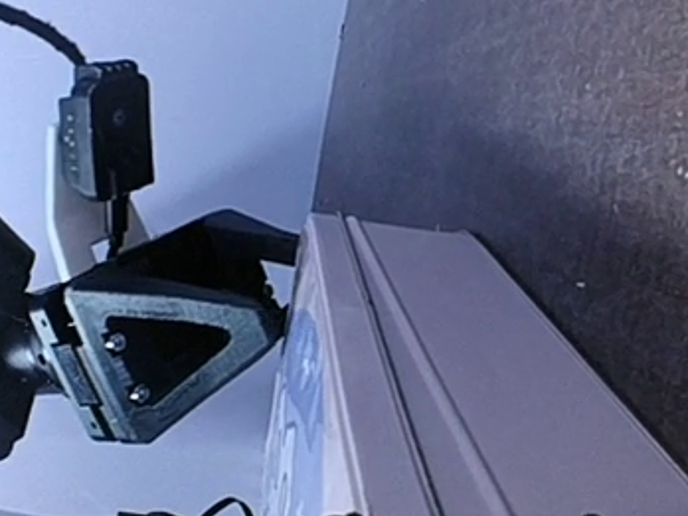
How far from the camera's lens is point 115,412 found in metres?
0.244

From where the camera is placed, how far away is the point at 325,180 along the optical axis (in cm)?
59.4

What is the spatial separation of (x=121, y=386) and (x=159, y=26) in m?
0.501

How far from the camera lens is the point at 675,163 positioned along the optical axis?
13.5 centimetres

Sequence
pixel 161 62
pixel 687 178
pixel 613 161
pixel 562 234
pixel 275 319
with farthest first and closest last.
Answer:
pixel 161 62 > pixel 275 319 > pixel 562 234 > pixel 613 161 > pixel 687 178

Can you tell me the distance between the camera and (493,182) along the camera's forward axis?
0.234m

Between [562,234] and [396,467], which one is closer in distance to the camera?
[396,467]

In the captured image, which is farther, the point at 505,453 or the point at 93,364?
the point at 93,364

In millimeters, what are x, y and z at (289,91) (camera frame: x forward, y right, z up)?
(672, -58, 168)

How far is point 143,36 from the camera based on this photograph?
64.1 centimetres

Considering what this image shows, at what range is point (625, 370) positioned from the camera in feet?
0.479

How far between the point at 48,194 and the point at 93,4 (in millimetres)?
451

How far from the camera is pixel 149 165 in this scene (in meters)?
0.279

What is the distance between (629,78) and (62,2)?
0.630 metres

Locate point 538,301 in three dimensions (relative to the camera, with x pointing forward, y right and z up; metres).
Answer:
(0.192, 0.057, -0.013)

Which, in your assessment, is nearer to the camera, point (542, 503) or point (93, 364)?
point (542, 503)

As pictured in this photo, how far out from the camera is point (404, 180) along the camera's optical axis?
0.345m

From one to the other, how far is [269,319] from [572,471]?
125mm

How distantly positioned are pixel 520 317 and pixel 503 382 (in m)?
0.039

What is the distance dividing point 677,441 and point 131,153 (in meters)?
0.229

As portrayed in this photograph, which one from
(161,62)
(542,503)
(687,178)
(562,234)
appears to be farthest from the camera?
(161,62)

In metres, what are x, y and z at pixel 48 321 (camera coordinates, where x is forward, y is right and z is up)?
(0.244, -0.115, -0.026)

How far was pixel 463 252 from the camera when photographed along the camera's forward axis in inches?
8.76
